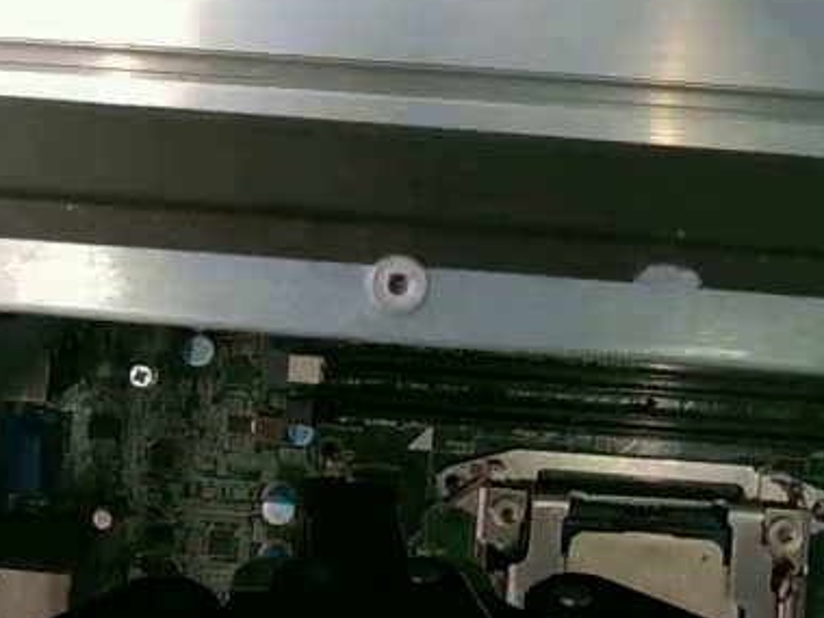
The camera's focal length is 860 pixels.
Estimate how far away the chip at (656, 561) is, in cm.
21.2
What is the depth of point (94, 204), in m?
0.074
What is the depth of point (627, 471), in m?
0.217
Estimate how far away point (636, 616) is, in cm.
10.3
